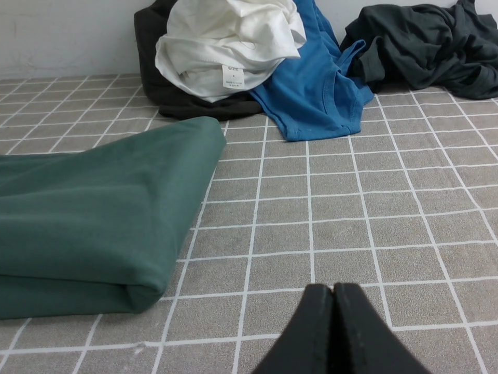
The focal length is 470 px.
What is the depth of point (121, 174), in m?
0.39
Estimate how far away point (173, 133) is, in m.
0.45
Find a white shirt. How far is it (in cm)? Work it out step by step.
Position in the image: (242, 34)
Edge pixels: (156, 51), (298, 51)
Size in pixels = 298 - 156 = 142 px
Actual size ~ 17.6 cm
Depth = focal length * actual size / size in pixels = 470 * 17.6 / 142 = 58.3 cm
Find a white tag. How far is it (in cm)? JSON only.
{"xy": [233, 73], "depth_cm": 56.6}
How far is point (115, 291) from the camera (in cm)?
31.2
